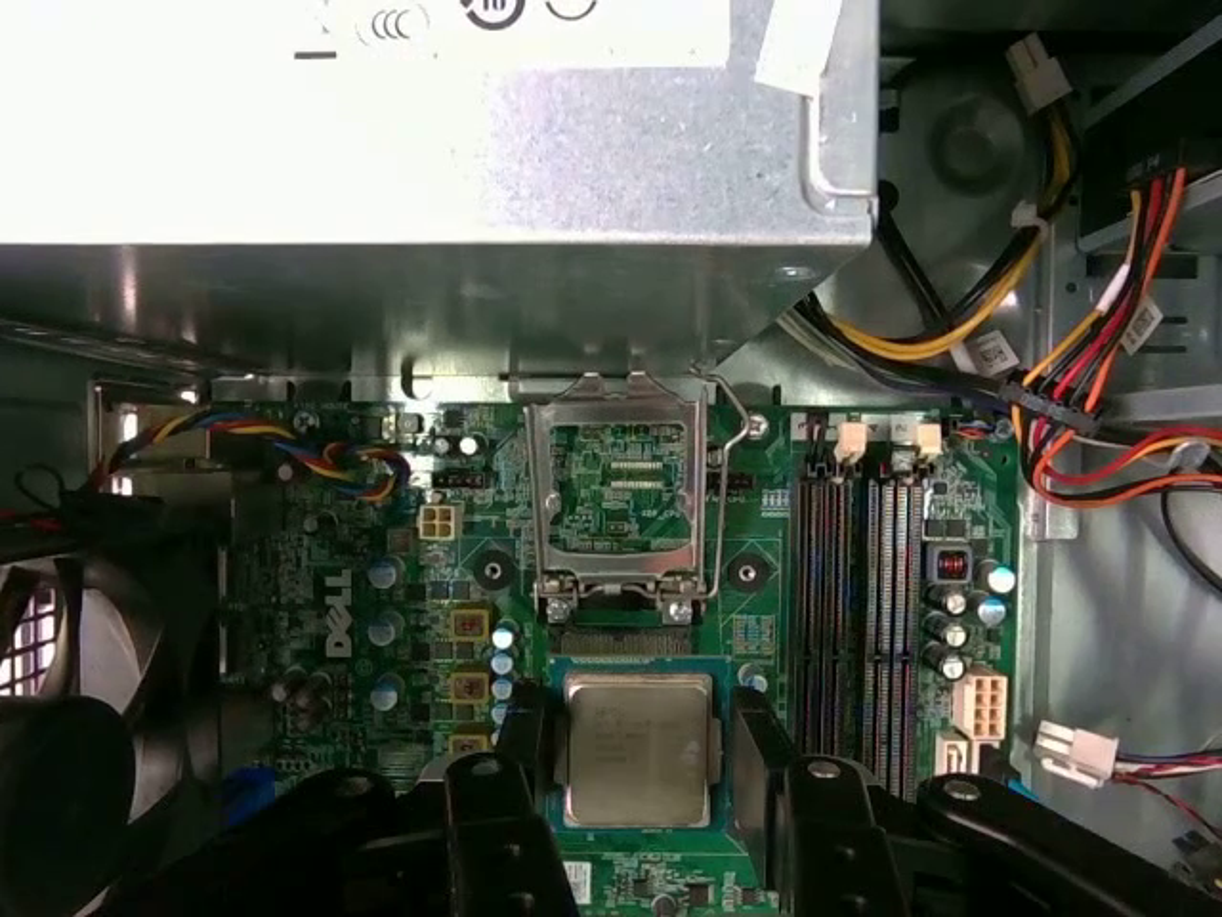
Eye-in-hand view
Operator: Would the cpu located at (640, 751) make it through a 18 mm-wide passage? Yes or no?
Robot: no
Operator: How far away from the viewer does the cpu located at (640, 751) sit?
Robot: Depth: 15.4 cm.
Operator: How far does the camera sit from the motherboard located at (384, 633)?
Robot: Roughly 21.9 cm from the viewpoint.
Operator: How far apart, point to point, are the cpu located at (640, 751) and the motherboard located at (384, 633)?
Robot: I get 9.7 cm.
